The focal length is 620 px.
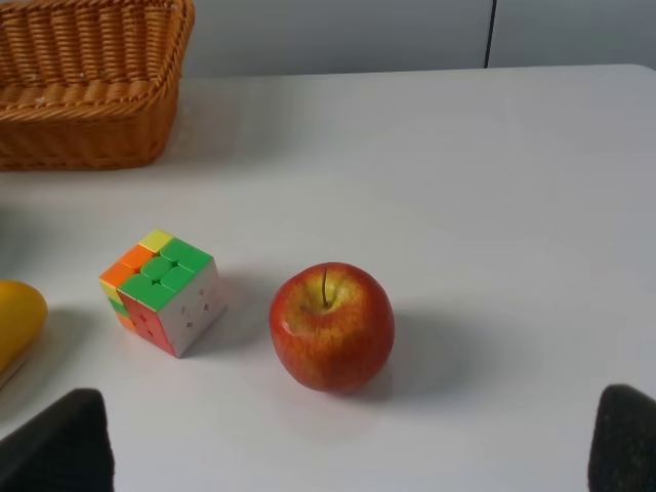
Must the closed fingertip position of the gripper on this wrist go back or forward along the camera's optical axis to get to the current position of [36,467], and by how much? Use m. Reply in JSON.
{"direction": "back", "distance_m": 0.027}

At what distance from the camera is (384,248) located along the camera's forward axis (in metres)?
0.49

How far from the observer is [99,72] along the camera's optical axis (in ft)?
2.15

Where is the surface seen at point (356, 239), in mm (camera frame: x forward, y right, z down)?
(502, 25, -9)

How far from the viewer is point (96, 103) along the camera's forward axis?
501 millimetres

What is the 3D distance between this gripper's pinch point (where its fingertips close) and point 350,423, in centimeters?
28.7

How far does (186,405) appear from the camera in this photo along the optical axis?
1.354ft

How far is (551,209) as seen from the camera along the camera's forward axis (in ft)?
1.67

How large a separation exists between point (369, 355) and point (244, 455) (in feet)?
0.34

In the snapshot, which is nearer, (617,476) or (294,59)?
(617,476)

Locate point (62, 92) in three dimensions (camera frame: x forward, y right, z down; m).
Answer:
(0.655, -0.277, -0.166)

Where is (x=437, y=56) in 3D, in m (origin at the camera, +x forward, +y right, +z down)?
(0.714, 0.128, -0.222)

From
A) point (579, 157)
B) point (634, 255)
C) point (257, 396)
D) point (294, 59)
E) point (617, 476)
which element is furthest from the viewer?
point (294, 59)

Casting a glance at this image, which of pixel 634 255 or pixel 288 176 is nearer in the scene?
pixel 634 255

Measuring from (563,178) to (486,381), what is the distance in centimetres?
21.5

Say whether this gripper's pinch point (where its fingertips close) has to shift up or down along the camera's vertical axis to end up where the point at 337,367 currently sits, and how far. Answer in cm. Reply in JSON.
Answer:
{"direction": "down", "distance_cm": 3.8}

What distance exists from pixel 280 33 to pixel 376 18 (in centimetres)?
10.9

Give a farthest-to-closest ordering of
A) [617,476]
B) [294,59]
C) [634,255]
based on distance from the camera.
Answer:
[294,59]
[634,255]
[617,476]

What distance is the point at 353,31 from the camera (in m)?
0.70

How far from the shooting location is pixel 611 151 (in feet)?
1.81

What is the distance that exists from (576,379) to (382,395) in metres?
0.13

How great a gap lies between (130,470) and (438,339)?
0.22 metres

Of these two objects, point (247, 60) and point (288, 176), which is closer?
point (288, 176)

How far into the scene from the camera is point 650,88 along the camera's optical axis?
1.994 ft

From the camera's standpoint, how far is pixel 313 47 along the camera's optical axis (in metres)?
0.71

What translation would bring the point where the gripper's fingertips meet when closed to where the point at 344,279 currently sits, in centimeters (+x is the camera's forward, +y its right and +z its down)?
(26.2, 0.7, -1.3)

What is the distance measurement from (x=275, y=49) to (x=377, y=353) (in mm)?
463
